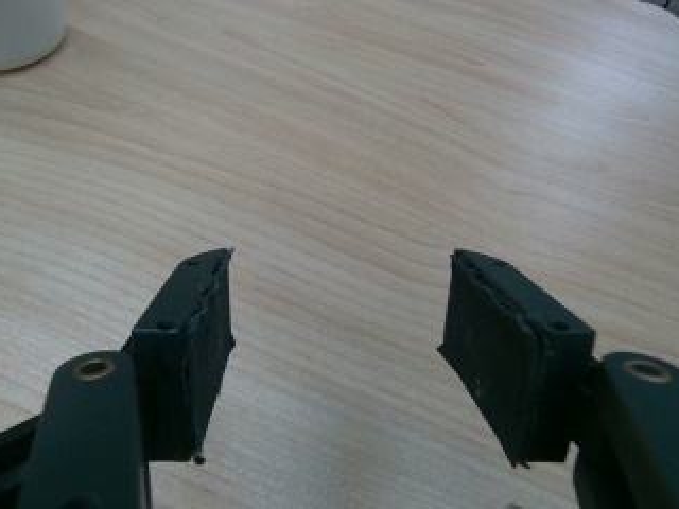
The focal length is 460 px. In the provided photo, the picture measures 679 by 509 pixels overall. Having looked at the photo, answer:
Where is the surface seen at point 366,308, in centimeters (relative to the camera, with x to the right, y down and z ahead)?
(0.9, 1.9, 16.2)

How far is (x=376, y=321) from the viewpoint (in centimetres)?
15.9

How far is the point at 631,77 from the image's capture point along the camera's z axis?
303 mm

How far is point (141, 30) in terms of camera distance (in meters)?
0.24

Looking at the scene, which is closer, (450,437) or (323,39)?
(450,437)

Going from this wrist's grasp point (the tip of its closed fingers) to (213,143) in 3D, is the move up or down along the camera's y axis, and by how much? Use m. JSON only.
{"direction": "up", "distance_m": 0.055}

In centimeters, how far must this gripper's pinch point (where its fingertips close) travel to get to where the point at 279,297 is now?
4.9

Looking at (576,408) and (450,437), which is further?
(450,437)

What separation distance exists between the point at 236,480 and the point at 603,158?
230 mm

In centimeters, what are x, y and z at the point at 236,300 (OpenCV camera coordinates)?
(-3.5, 1.5, 15.3)

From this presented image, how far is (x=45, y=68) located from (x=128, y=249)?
0.12 m

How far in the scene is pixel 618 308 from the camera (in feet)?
0.60

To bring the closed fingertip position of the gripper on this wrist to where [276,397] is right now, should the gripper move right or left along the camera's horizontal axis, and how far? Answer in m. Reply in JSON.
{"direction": "left", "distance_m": 0.018}

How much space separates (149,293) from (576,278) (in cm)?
16.1

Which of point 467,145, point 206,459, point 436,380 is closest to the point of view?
point 206,459

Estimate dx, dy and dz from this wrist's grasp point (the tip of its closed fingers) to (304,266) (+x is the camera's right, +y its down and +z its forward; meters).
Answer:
(-0.012, -0.002, 0.054)

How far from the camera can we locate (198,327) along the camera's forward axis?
72 mm

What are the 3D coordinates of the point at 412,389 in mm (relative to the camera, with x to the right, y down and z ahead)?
(23, 42, 147)

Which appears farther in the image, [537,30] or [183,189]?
[537,30]

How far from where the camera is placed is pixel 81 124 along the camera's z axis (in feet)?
0.62

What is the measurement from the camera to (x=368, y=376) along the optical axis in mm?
147

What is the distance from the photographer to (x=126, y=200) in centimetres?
16.9

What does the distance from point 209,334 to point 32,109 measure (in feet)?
0.57

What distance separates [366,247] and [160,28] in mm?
173

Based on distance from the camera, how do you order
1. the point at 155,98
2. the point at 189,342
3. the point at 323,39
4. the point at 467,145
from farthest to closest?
the point at 323,39, the point at 467,145, the point at 155,98, the point at 189,342

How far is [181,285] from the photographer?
8.1 cm

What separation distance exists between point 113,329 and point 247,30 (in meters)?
0.19
